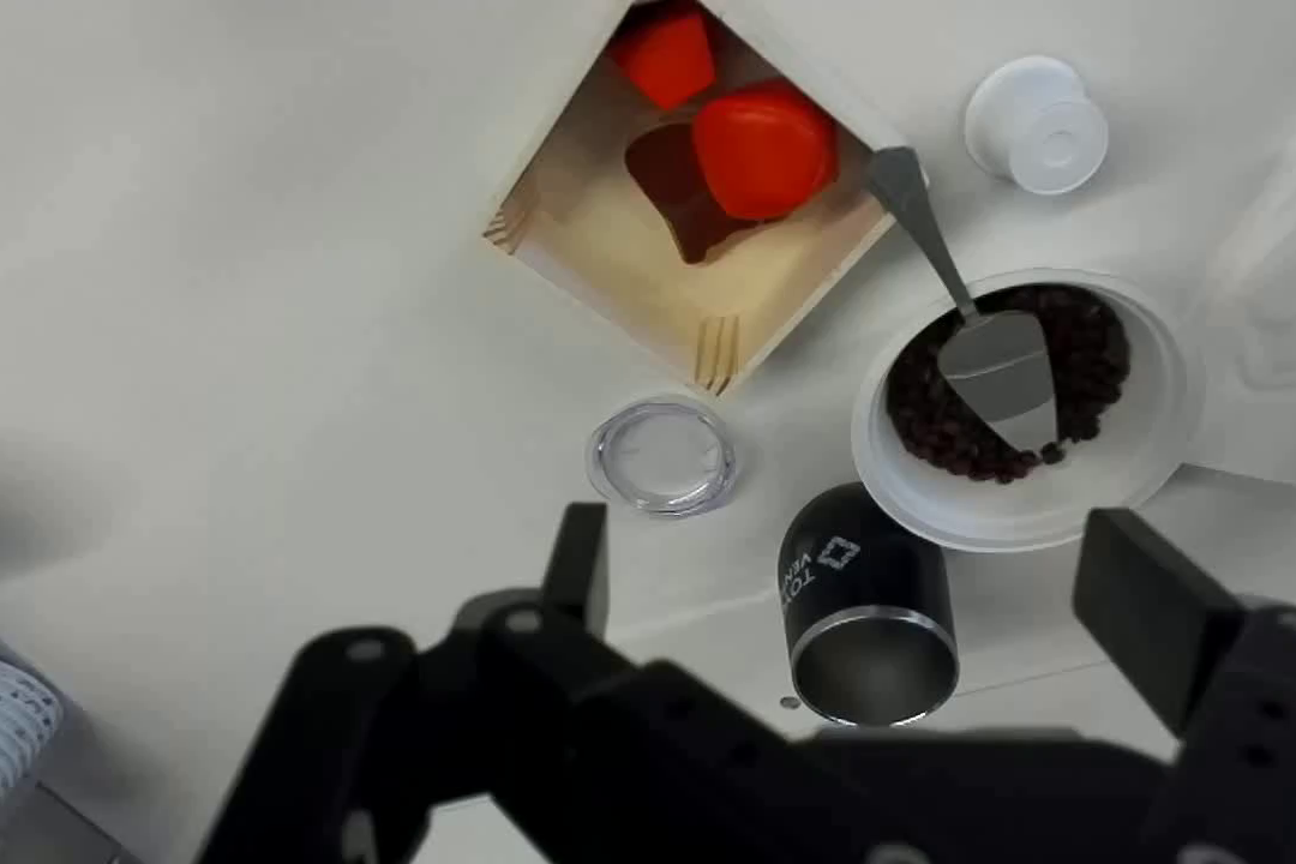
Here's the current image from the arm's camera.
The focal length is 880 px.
<question>To hold on to the part of the white bowl at pixel [981, 517] with a single half-width crop, which side should I cut away, left or right?</question>
<answer>left</answer>
<question>For the slowest grab of the small white cup at pixel [1038, 136], should the gripper parked at the right or left edge of the picture be used?</question>
<answer>left</answer>
<question>If your eyes travel down the frame, which of the small white cup at pixel [1038, 136] or the black tumbler at pixel [863, 574] is the final one they meet?</question>
<answer>the black tumbler</answer>
<question>Which border of the image, left or right, is nearer to the small white cup at pixel [1038, 136]?</question>
<answer>right</answer>
